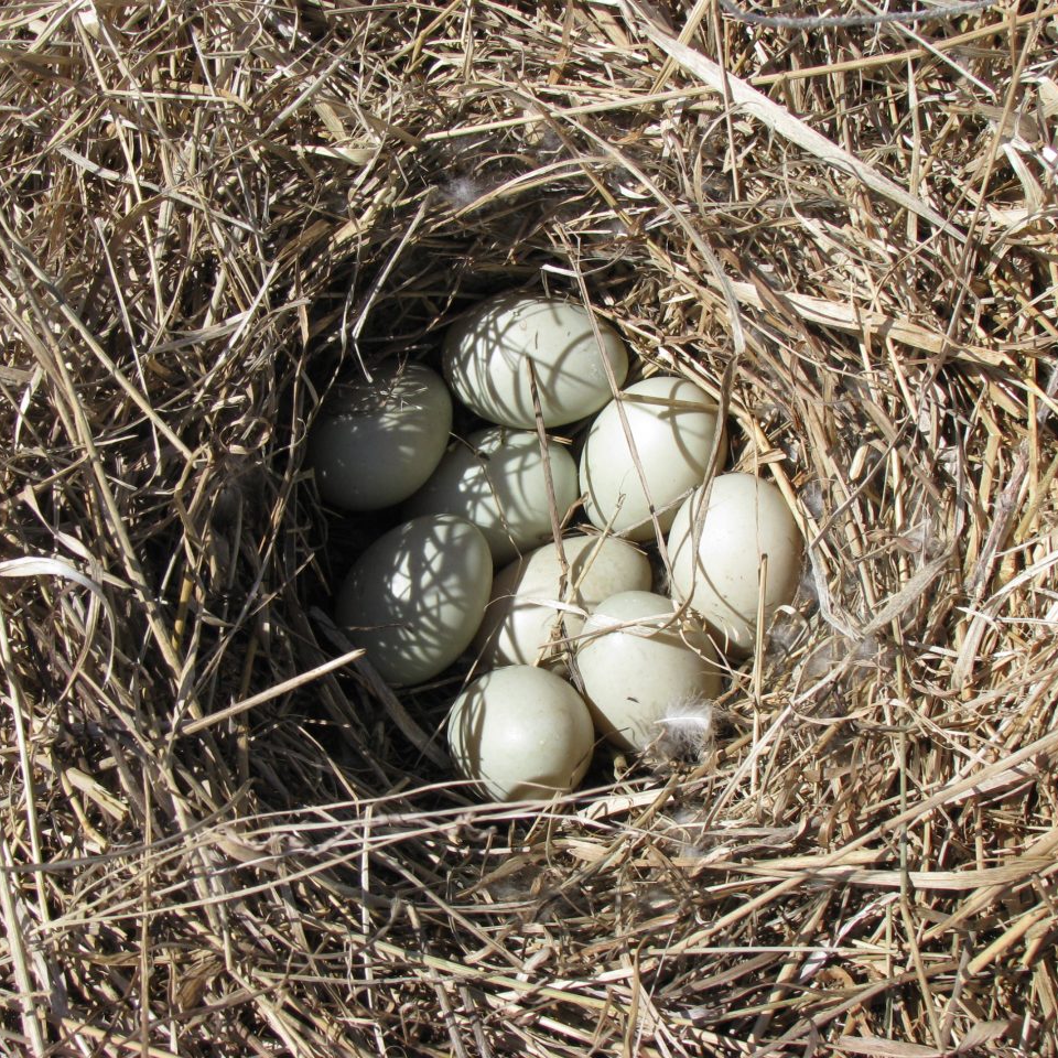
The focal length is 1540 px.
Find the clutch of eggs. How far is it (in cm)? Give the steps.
Pixel: (516, 527)
Endpoints: (419, 366), (668, 721)
Size in the image = sqrt((668 - 419)^2 + (721 - 366)^2) = 434 px
Actual size: about 12.7 cm
Distance from the camera = focal length * actual size / size in the image = 1540 * 12.7 / 434 = 45.1 cm
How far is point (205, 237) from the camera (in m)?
0.413
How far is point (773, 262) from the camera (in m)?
0.443
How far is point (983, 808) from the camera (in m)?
0.382
